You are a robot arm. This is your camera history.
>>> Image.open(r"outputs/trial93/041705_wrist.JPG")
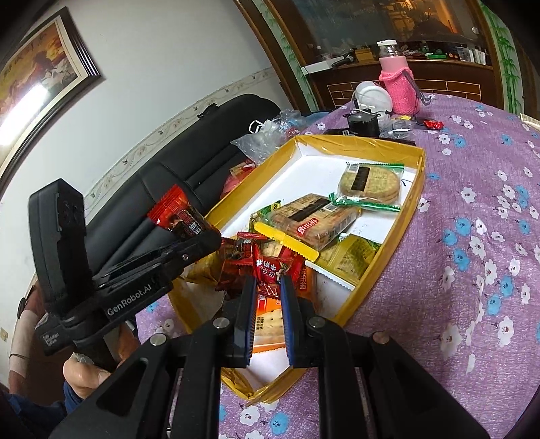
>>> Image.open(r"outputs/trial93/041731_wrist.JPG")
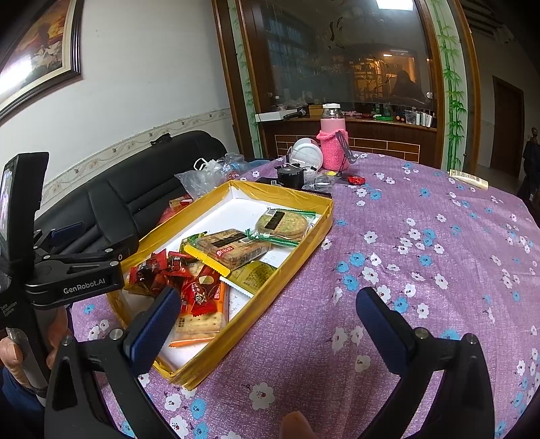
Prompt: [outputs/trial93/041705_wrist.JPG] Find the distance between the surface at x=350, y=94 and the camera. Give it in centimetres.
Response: 102.0

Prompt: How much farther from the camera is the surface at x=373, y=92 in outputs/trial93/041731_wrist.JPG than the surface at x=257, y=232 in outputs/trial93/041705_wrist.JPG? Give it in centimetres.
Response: 77.8

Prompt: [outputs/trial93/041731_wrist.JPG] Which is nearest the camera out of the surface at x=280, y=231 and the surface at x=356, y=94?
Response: surface at x=280, y=231

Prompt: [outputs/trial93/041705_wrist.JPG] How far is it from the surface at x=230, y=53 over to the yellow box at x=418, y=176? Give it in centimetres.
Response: 173.9

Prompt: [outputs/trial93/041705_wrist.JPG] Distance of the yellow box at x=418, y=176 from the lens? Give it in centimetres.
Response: 17.3

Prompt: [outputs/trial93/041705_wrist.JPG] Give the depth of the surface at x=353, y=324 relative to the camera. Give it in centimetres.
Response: 15.1

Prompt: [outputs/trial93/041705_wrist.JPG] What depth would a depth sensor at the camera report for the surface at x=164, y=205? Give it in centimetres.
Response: 15.6

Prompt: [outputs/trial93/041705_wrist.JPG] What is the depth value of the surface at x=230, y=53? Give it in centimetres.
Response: 119.7

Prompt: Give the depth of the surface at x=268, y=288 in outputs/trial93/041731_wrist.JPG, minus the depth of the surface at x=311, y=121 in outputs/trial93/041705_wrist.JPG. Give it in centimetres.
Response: -89.3

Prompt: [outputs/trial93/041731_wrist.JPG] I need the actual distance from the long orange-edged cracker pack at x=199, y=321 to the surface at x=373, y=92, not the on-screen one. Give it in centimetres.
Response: 147.4

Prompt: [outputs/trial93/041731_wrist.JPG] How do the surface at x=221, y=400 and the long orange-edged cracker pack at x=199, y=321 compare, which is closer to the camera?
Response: surface at x=221, y=400

